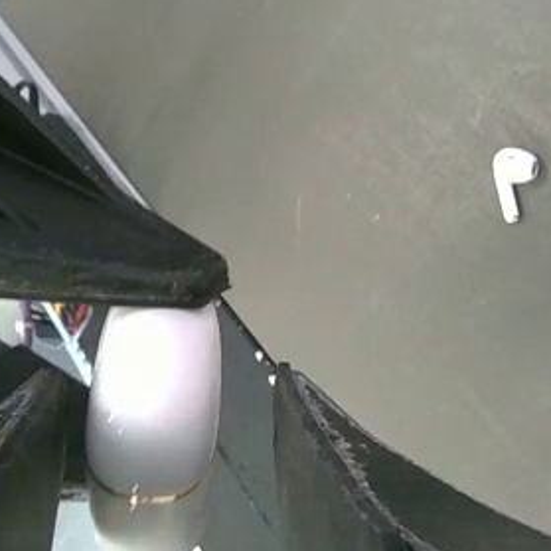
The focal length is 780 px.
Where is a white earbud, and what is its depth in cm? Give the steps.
Position in the image: (516, 164)
Opposite edges: (515, 149), (515, 222)
Size in the image = 222 − 149 = 73 px
Real size ≈ 3.2 cm
Distance = focal length × real size ÷ size in the image = 780 × 3.2 ÷ 73 = 34.2 cm
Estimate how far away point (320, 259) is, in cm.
41.9
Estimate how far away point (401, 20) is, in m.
0.391
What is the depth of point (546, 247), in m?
0.334
